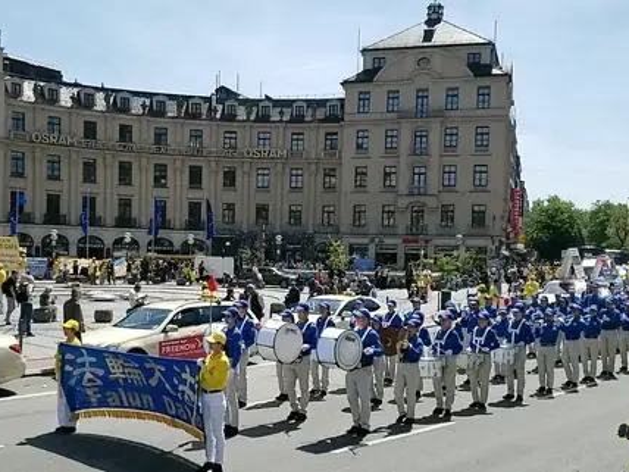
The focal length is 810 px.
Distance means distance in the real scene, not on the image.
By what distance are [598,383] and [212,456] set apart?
448 inches

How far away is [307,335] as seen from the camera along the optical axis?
13.6 m

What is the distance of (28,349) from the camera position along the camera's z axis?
19461 millimetres

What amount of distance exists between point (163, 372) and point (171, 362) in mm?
246

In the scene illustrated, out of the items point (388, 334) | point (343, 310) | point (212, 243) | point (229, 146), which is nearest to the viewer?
point (388, 334)

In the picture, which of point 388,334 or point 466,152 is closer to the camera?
point 388,334

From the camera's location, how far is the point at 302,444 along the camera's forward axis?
11109 mm

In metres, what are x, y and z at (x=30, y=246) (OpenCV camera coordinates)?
(-21.77, 0.79, 61.20)

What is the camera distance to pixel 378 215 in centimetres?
6674

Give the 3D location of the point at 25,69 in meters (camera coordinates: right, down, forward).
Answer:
(-25.20, -14.49, 69.73)

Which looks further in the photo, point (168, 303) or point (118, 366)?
point (168, 303)

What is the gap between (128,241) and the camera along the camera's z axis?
210 feet

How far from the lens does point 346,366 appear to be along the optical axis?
11909 mm

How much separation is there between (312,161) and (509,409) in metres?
56.1

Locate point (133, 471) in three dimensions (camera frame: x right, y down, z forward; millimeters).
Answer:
(-2120, 2747, 9372)

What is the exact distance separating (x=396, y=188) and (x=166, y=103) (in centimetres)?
2108

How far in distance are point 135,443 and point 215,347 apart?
92.3 inches

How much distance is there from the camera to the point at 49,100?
209ft

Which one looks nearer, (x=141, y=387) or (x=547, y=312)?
(x=141, y=387)

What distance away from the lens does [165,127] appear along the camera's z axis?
6816cm

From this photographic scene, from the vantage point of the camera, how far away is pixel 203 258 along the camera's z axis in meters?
45.8

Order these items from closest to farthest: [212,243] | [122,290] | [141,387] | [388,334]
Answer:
[141,387], [388,334], [122,290], [212,243]

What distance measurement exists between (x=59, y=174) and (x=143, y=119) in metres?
8.37
